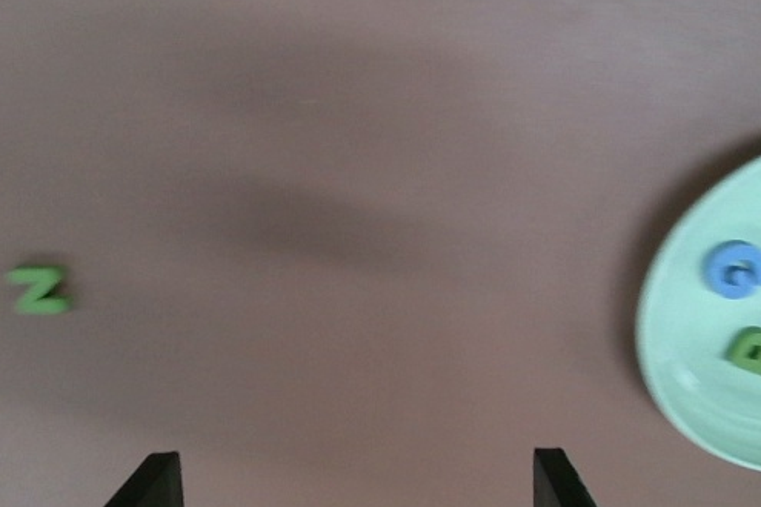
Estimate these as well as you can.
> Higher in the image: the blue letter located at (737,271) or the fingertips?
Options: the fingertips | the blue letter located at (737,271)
the blue letter located at (737,271)
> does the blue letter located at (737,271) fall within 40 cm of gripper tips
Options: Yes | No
Yes
